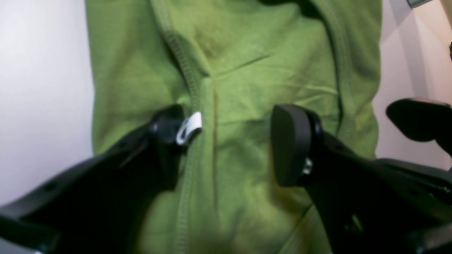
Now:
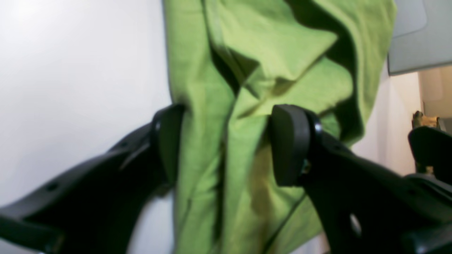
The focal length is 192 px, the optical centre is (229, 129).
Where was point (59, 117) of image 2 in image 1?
out of view
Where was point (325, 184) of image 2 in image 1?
on the gripper
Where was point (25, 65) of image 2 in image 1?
out of view
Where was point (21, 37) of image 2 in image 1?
out of view
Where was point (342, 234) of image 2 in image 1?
on the gripper
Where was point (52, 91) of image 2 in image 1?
out of view
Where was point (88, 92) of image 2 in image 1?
out of view
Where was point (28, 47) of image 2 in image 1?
out of view
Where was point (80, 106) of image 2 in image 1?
out of view
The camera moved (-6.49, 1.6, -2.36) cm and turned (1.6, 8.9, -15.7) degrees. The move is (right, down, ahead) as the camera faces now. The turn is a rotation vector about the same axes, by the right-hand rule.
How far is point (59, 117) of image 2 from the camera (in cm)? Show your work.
In image 1: out of view, so can't triangulate
Depth by eye ≈ 8.3 cm
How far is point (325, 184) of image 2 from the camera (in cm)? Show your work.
In image 1: it moves with the camera, so can't triangulate
Depth by eye ≈ 7.8 cm
